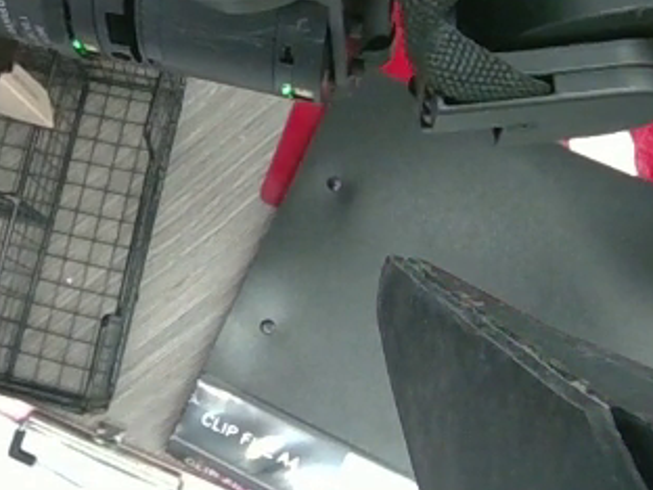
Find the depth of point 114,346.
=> 497 millimeters.
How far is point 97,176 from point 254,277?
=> 109 millimeters.
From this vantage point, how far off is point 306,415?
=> 491 millimeters.
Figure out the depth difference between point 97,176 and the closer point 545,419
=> 414 millimeters.
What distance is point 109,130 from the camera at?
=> 519 millimeters.
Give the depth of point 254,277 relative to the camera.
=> 502 millimeters.
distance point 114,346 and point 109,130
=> 126 millimeters.
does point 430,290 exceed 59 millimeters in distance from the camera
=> Yes.
